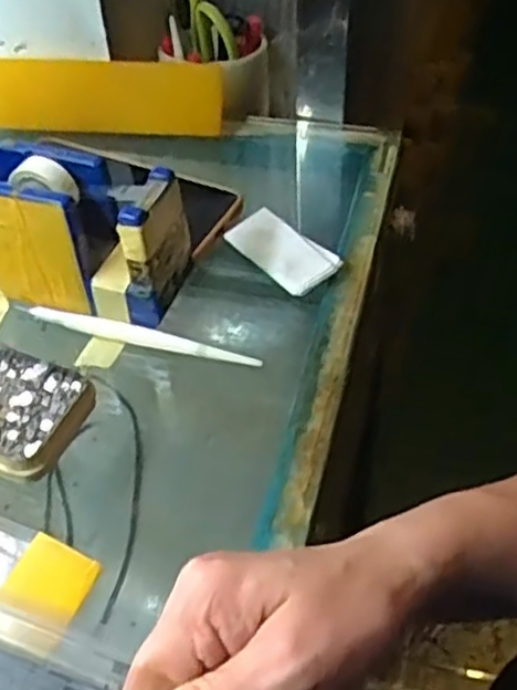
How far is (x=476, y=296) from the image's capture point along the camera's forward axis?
69.71 inches

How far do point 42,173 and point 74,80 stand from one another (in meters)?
0.194

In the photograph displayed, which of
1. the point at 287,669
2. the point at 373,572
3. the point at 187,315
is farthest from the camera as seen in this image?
the point at 187,315

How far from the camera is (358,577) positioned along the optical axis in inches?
10.62

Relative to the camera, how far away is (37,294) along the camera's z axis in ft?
1.425

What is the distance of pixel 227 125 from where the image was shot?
1.883 feet

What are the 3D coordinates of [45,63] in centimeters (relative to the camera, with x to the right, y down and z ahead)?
(-15.5, -20.5, 55.6)

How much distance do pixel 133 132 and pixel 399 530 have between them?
0.387m

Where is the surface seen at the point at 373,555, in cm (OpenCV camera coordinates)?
(4.2, 7.6, 27.9)

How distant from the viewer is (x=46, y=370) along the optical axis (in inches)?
15.54

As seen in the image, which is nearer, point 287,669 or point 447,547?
point 287,669

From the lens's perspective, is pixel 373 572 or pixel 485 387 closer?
pixel 373 572

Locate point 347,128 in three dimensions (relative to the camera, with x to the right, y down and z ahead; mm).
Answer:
(64, -156, 555)

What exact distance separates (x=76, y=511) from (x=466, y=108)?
1010 millimetres

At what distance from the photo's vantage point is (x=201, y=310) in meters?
0.671

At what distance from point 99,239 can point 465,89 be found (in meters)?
0.963

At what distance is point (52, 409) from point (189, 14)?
0.350 m

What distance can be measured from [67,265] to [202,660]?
0.761 feet

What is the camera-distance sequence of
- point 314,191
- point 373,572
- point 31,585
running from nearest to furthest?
point 373,572, point 31,585, point 314,191

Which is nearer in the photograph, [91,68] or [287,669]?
[287,669]

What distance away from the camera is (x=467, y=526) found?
0.297m

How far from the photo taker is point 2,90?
22.58 inches

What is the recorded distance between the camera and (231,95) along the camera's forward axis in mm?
567
